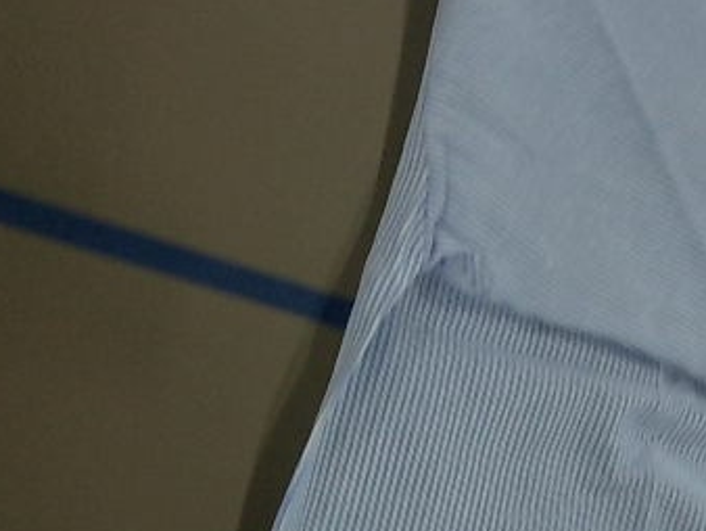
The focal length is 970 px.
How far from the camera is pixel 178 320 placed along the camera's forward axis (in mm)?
278

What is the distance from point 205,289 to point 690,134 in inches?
7.55

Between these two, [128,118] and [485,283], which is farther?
[485,283]

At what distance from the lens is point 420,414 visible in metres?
0.296

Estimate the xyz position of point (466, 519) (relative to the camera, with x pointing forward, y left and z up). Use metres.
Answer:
(0.292, -0.035, -0.077)

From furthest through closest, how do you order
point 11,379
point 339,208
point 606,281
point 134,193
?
point 606,281 → point 339,208 → point 134,193 → point 11,379

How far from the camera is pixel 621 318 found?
12.93 inches

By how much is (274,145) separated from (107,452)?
10.2 cm

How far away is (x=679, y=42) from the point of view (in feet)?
1.195

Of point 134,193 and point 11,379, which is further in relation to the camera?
point 134,193

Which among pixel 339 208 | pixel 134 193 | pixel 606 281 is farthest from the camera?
pixel 606 281

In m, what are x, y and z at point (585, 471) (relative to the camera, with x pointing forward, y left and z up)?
(0.311, -0.076, -0.067)

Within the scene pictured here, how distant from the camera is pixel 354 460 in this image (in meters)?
0.284

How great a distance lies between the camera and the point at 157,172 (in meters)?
0.286

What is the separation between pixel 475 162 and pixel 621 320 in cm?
7.5

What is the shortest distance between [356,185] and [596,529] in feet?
0.444

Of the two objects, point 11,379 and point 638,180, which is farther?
point 638,180

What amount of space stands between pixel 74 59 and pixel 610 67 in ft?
0.606

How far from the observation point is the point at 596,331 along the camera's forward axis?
324 millimetres

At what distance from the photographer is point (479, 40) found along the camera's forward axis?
0.332 metres

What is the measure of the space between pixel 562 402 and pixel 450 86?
11.1 centimetres

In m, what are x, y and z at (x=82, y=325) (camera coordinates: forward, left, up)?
(0.269, 0.072, -0.016)

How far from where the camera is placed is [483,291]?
0.312m
